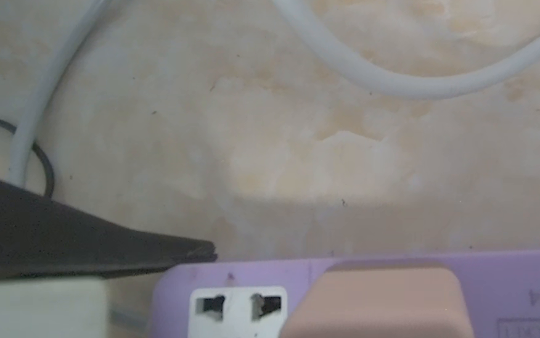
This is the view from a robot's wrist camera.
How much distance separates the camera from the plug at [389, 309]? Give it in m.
About 0.084 m.
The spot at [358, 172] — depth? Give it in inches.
Roughly 6.4 in.
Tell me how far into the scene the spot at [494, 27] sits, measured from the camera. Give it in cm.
14.6 cm from the camera.
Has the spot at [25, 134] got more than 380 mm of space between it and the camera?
No
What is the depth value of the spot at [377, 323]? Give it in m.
0.083 m or so.
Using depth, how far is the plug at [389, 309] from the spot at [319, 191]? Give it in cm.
8.7 cm or so.
